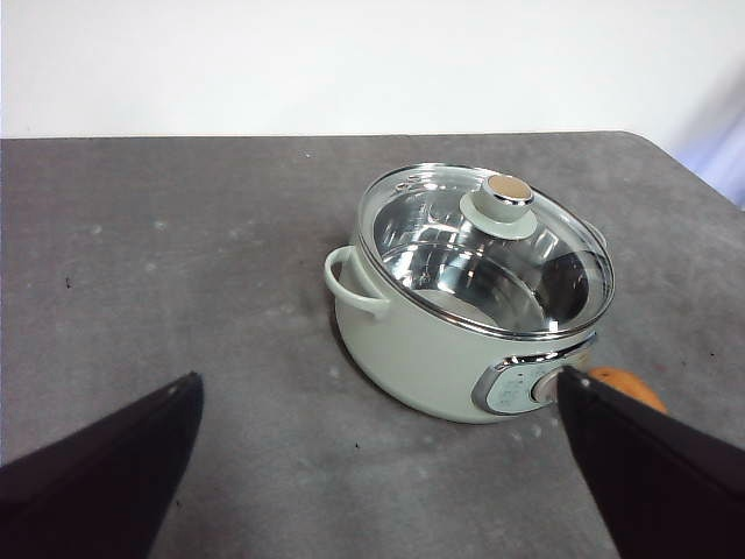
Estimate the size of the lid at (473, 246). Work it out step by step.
Actual size ≈ 23.7 cm
Endpoints: (359, 212), (612, 289)
Size in pixels = sqrt((612 - 359)^2 + (289 - 212)^2) = 264 px
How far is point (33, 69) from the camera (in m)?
0.623
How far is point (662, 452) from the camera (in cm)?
9.2
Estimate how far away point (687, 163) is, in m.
1.278
